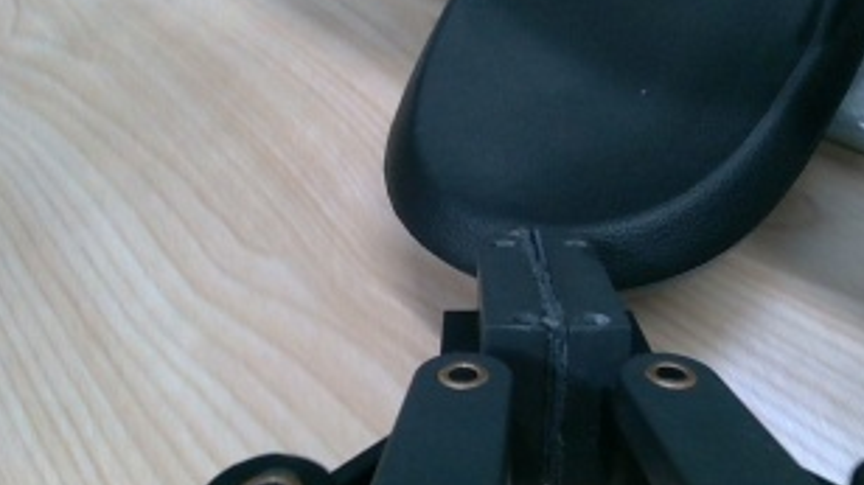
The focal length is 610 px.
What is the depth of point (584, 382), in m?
0.078
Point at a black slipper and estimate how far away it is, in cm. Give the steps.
Location: (646, 49)
Opposite edges: (405, 98), (840, 98)
Span in the image = 840 - 405 = 435 px
True span ≈ 8.6 cm
Depth = focal length * true span / span in the image = 610 * 8.6 / 435 = 12.1 cm
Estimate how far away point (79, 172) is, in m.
0.215
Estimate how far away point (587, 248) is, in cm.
9.6
